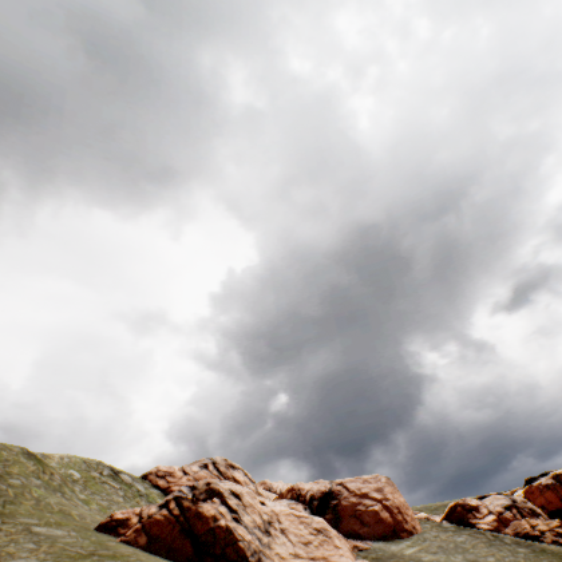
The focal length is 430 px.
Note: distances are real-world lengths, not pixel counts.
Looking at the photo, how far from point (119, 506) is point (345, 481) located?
2175 cm

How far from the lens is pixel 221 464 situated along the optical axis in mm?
54249

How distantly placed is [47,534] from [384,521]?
968 inches

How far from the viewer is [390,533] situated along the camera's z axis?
1253 inches

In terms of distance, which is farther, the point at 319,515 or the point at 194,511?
the point at 319,515

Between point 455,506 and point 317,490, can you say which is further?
point 455,506

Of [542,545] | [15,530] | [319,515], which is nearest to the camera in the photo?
[15,530]

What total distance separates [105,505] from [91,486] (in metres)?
4.77

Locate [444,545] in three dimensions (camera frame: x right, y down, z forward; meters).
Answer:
(12.14, 19.73, 29.47)

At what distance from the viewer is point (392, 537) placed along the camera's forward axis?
104ft

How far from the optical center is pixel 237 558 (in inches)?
985

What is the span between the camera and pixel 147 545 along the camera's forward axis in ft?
85.2

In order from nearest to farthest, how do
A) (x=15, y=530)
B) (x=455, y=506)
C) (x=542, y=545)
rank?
(x=15, y=530) → (x=542, y=545) → (x=455, y=506)

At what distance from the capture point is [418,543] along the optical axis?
1188 inches

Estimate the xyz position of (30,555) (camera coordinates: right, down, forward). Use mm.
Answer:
(-13871, 15347, 22119)

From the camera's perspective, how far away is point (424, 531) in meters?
32.4

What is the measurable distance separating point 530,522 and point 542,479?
19.2m

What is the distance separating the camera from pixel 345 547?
92.5 feet

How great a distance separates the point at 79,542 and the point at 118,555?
3.84 meters

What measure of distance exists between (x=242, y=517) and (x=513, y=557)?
18.6 metres

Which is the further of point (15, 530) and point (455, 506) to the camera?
point (455, 506)

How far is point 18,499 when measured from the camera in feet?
99.7

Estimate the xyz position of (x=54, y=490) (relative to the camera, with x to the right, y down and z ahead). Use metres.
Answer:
(-19.85, 18.59, 35.68)
